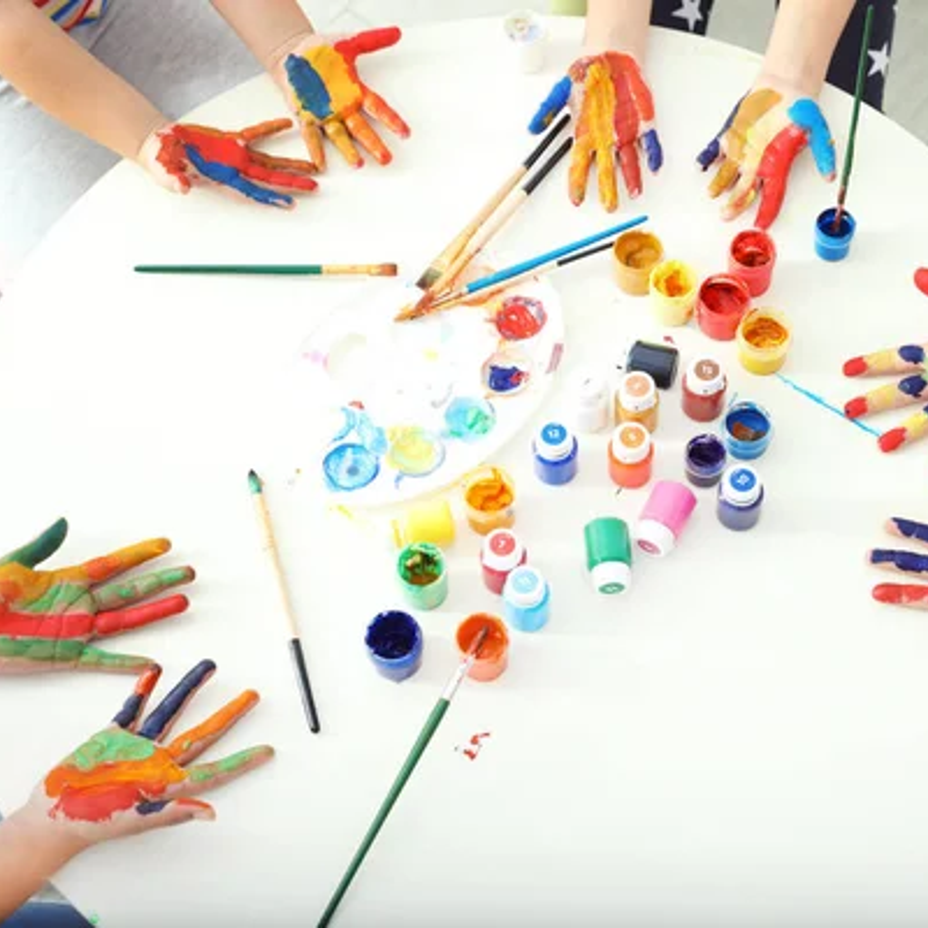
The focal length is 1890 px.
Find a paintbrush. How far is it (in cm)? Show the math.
Position in the image: (284, 597)
Edge pixels: (251, 469), (316, 731)
Span in the image = sqrt((316 - 251)^2 + (731 - 469)^2) = 270 px
True span: about 17.2 cm
Depth = focal length * true span / span in the image = 1890 * 17.2 / 270 = 120.4 cm
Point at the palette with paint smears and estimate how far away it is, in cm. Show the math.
Position in the image: (428, 388)
Edge pixels: (319, 446), (562, 316)
Span in the image = sqrt((562 - 319)^2 + (446 - 316)^2) = 276 px
True span: about 18.3 cm
Depth = focal length * true span / span in the image = 1890 * 18.3 / 276 = 125.3 cm
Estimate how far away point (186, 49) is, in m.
1.552
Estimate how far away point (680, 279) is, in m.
1.255
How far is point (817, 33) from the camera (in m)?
1.345
